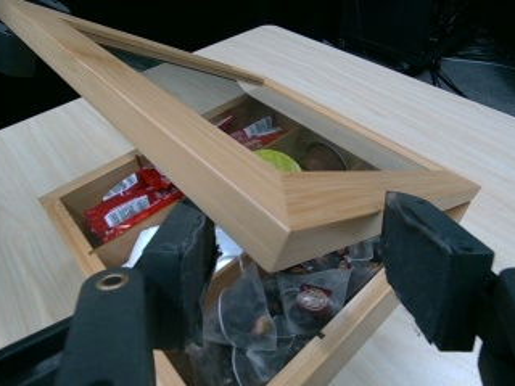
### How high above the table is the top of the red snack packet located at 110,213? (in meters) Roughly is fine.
It reaches 0.08 m.

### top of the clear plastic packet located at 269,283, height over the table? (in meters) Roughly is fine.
Its top is 0.05 m up.

